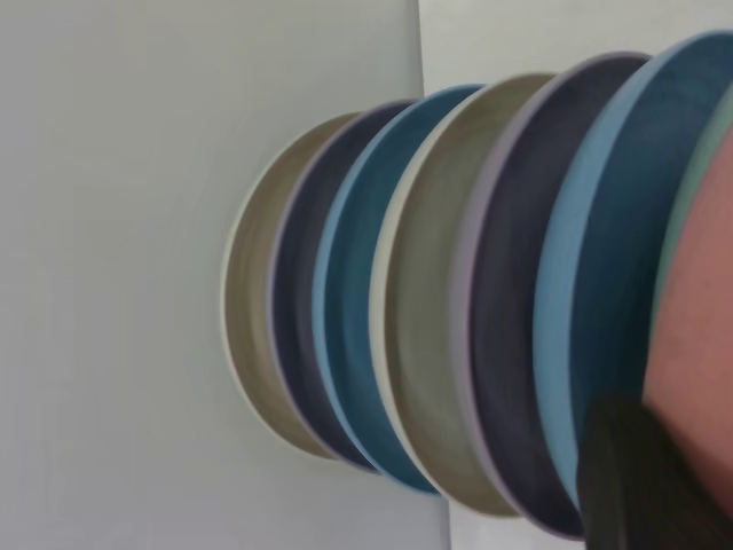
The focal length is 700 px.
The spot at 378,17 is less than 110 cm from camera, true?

yes

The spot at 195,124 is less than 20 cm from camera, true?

no

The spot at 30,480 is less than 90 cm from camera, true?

yes

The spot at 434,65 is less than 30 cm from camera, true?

no

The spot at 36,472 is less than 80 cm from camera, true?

yes

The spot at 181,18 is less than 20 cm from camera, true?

no

